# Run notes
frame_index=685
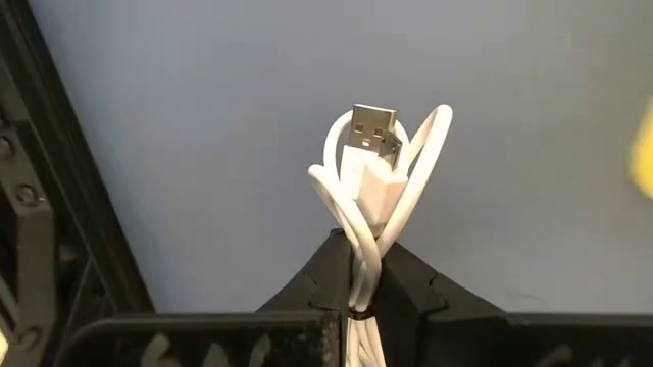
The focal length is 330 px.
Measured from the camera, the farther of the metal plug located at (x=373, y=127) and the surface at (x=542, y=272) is the surface at (x=542, y=272).
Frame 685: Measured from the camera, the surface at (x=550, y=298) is 174 mm away.
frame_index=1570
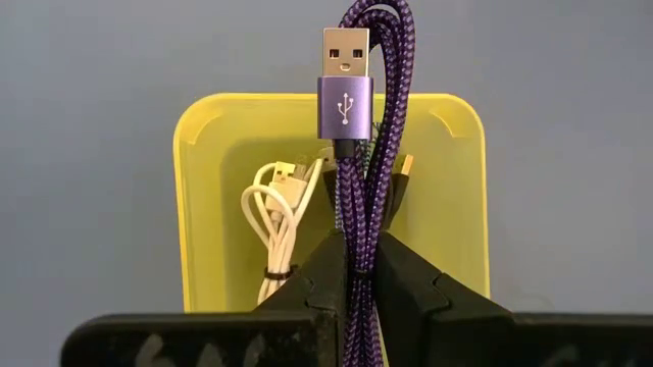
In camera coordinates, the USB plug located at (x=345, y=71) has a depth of 97 mm.
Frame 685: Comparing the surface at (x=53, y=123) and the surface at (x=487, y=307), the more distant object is the surface at (x=53, y=123).
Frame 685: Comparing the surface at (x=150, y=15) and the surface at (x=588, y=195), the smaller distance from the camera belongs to the surface at (x=150, y=15).
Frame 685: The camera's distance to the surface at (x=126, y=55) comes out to 132 mm.
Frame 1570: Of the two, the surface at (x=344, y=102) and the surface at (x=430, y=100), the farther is the surface at (x=430, y=100).
